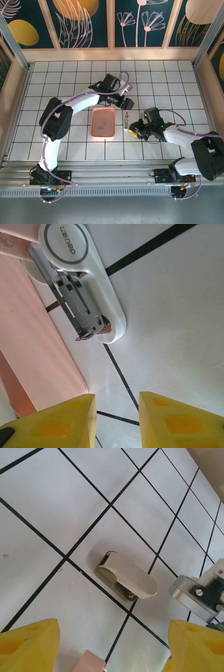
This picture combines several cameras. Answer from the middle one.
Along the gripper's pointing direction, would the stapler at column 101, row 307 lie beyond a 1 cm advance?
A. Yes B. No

A

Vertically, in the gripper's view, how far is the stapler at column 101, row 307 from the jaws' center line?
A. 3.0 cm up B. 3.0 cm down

A

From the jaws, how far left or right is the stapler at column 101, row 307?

0.8 cm left

